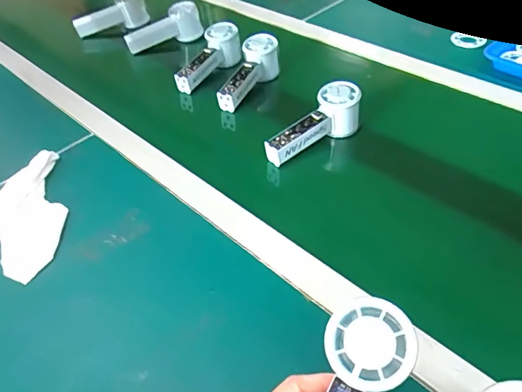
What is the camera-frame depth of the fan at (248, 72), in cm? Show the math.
Edge pixels: (270, 34), (229, 112)
True size across the line of sight ≈ 14.4 cm
Size in the image = √((270 − 229)² + (112 − 34)²) = 88 px
Focal length ≈ 440 px
Depth = focal length × true size ÷ size in the image = 440 × 14.4 ÷ 88 = 72.0 cm
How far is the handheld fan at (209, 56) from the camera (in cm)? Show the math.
Edge pixels: (174, 77), (239, 35)
True size across the line of sight ≈ 13.5 cm
Size in the image = √((239 − 174)² + (77 − 35)²) = 77 px
Depth = focal length × true size ÷ size in the image = 440 × 13.5 ÷ 77 = 77.1 cm
